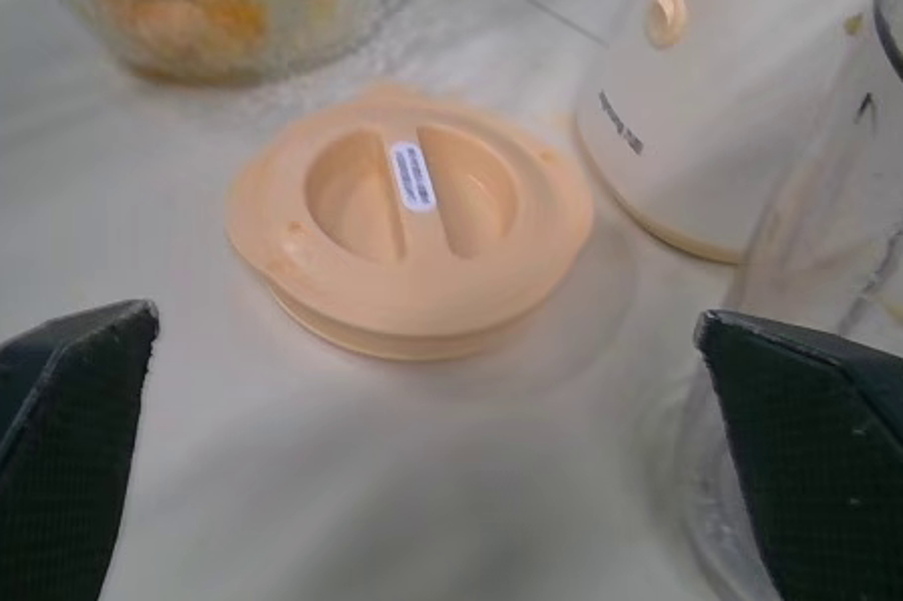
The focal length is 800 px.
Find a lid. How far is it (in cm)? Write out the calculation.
Position in the image: (407, 222)
Endpoints: (271, 144), (540, 303)
Apparent size = √((540 - 271)² + (303 - 144)²) = 312 px
Real size ≈ 12.4 cm
Depth = focal length × real size / apparent size = 800 × 12.4 / 312 = 31.8 cm
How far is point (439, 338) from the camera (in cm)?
27.6
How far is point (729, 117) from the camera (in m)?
0.279
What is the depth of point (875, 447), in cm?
6.9
